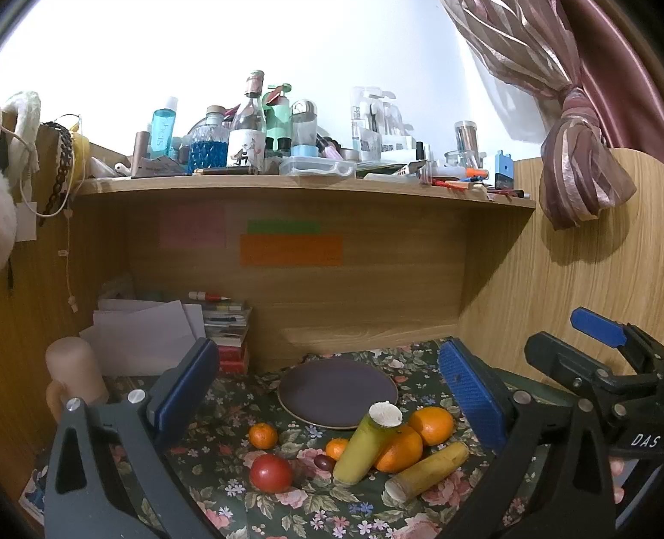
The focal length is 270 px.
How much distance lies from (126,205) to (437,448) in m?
0.68

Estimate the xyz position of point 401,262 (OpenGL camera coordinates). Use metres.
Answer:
(0.151, 0.014, -0.568)

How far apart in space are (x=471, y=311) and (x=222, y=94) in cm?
74.7

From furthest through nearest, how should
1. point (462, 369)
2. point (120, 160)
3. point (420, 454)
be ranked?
point (120, 160)
point (420, 454)
point (462, 369)

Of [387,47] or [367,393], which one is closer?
[367,393]

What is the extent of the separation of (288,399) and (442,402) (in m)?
0.26

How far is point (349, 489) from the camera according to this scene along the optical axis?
0.22m

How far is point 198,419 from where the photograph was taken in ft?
1.00

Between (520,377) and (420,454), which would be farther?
(520,377)

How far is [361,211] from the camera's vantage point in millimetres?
529

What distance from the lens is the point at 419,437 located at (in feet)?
0.82

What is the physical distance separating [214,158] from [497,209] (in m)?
0.53

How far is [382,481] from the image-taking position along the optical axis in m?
0.23

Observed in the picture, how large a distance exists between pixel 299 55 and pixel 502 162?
488mm

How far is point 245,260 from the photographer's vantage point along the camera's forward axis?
50.1 centimetres

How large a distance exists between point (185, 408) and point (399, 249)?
0.54 m

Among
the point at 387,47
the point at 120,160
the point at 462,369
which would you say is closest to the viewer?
the point at 462,369

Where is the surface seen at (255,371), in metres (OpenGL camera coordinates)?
(-0.151, -0.203, -0.482)

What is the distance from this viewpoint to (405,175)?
0.32 metres

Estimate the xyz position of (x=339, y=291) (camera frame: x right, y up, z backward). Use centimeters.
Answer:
(1.6, -4.6, -55.2)

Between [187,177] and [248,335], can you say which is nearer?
[187,177]

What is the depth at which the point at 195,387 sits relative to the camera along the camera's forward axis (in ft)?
0.25

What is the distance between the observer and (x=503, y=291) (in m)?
0.47
